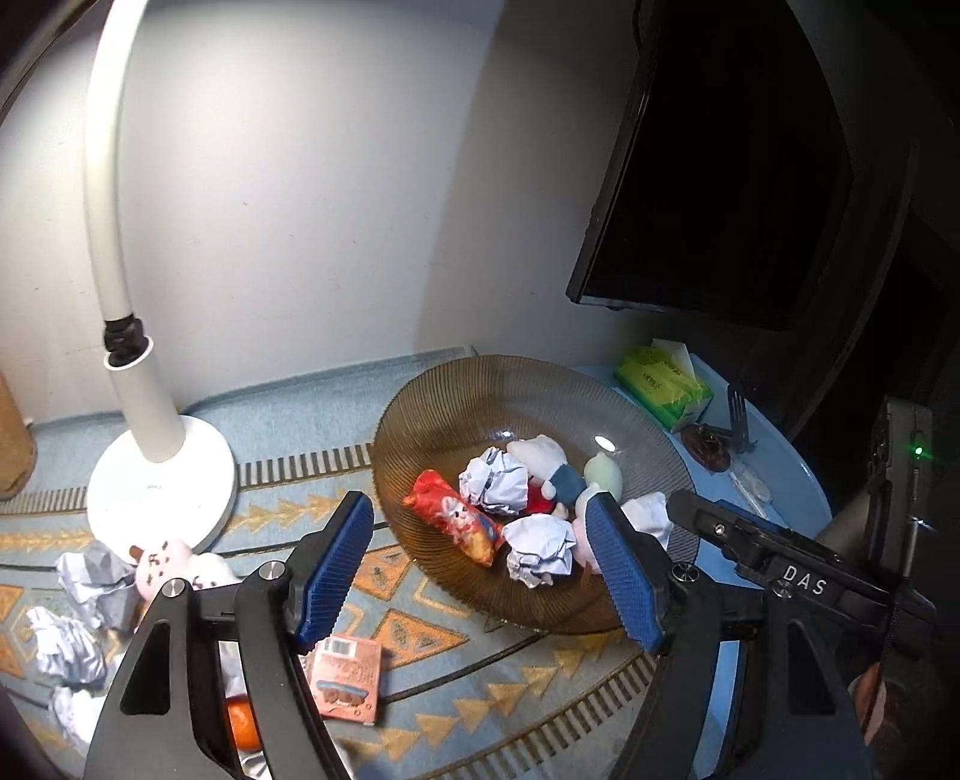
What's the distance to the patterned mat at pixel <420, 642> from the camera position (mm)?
The patterned mat at pixel <420, 642> sits about 208 millimetres away.
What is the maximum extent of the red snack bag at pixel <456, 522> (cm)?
About 7.8 centimetres.
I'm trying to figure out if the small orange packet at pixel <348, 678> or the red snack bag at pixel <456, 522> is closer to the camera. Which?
The small orange packet, it seems.
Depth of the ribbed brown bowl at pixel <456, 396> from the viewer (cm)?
34.6 centimetres or so.
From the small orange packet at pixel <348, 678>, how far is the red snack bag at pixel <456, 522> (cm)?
Best guess: 13.3 centimetres.
